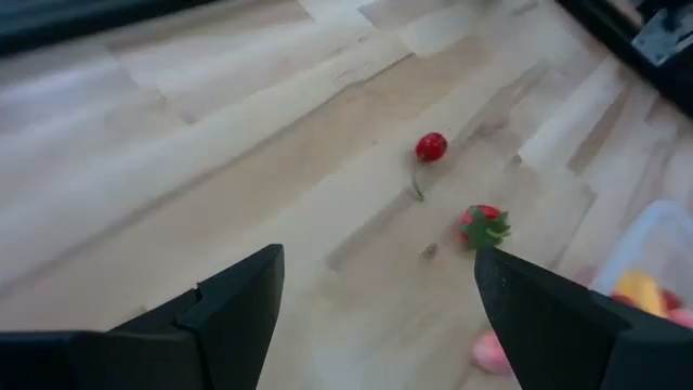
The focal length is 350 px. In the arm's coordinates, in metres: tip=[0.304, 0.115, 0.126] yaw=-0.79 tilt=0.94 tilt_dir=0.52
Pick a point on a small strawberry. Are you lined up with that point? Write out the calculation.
Small strawberry: pixel (484, 221)
Where the gripper would land if lowered vertically: (299, 332)
Offset right in the image ≈ 0.123 m
Offset up in the image ≈ 0.078 m
Image right, in the arm's axes = (cos(yaw), sin(yaw)) = (cos(-0.79), sin(-0.79)) = (0.704, -0.710)
Image up, in the arm's axes = (-sin(yaw), cos(yaw)) = (0.710, 0.704)
Move = offset right × image right + offset up × image up = 0.123 × (0.704, -0.710) + 0.078 × (0.710, 0.704) = (0.142, -0.032) m
New position = tip + move = (0.304, 0.115) + (0.142, -0.032) = (0.446, 0.083) m
Distance to move = √(0.142² + (-0.032)²) = 0.146 m
Lined up (within 0.02 m)? 0.146 ≥ 0.02, so no
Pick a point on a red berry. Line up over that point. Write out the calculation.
Red berry: pixel (431, 145)
Where the gripper would land if lowered vertically: (299, 332)
Offset right in the image ≈ 0.091 m
Offset up in the image ≈ 0.143 m
Image right, in the arm's axes = (cos(yaw), sin(yaw)) = (cos(-0.79), sin(-0.79)) = (0.704, -0.710)
Image up, in the arm's axes = (-sin(yaw), cos(yaw)) = (0.710, 0.704)
Move = offset right × image right + offset up × image up = 0.091 × (0.704, -0.710) + 0.143 × (0.710, 0.704) = (0.166, 0.036) m
New position = tip + move = (0.304, 0.115) + (0.166, 0.036) = (0.470, 0.151) m
Distance to move = √(0.166² + 0.036²) = 0.170 m
Lined up before the move (within 0.02 m)? 0.170 ≥ 0.02, so no
